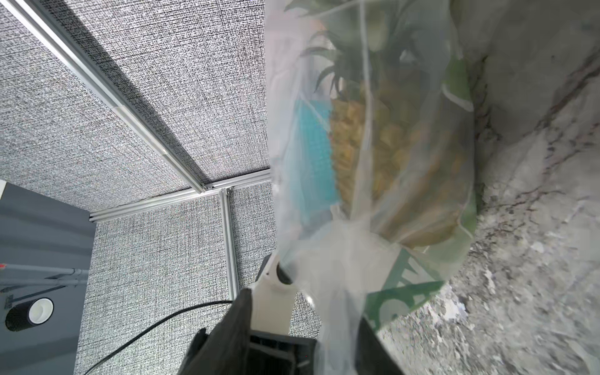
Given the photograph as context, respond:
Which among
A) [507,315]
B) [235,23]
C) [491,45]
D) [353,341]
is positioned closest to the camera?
[353,341]

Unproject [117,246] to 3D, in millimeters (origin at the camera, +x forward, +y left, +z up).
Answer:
(852, 710, -243)

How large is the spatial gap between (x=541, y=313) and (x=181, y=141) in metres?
0.78

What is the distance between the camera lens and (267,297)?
0.552ft

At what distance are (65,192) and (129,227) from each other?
234 mm

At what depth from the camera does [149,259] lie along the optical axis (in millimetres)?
828

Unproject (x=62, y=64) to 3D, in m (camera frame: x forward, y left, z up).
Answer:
(0.420, 0.462, 0.220)

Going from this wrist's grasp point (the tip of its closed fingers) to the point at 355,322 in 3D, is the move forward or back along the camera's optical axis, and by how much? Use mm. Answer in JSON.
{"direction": "back", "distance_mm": 20}

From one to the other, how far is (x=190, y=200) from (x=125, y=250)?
0.30 m

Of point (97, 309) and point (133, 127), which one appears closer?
point (133, 127)

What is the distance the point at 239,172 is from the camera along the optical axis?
91.5 cm

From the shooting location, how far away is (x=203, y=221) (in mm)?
879

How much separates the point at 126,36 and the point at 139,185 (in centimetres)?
53.7

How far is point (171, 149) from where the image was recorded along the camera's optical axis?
2.236 feet

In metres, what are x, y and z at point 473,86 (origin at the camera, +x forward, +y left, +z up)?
(0.148, -0.128, 0.063)

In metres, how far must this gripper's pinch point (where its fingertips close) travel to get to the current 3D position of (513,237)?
0.16

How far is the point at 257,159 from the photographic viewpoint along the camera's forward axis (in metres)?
0.87

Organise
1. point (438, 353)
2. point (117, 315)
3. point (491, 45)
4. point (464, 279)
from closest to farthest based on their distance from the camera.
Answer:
point (491, 45) → point (464, 279) → point (438, 353) → point (117, 315)

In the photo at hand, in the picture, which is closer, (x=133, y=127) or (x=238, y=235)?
(x=133, y=127)

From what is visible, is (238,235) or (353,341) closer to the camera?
(353,341)

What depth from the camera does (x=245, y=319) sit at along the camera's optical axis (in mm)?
84

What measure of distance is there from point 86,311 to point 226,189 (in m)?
0.64

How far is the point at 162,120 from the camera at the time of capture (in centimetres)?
59.9

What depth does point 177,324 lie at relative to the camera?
0.74 m

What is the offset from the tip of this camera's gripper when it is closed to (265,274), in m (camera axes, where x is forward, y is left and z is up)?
(0.086, 0.024, -0.023)

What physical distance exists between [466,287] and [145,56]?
0.65 metres

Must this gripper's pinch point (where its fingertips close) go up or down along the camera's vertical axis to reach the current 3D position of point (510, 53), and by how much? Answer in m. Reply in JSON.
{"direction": "up", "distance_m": 0.121}
